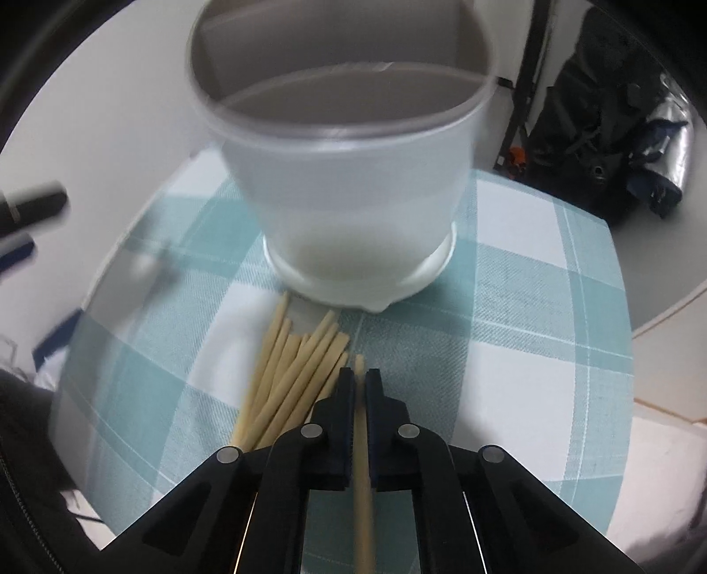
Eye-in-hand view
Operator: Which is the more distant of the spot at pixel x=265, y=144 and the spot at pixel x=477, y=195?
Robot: the spot at pixel x=477, y=195
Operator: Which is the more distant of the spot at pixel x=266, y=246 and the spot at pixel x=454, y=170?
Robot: the spot at pixel x=266, y=246
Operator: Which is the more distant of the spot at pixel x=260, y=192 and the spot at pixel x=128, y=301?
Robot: the spot at pixel x=128, y=301
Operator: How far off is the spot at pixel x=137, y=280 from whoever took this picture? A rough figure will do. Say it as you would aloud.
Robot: seventeen centimetres
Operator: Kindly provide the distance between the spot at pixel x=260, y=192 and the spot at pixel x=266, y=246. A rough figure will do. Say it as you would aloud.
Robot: ten centimetres
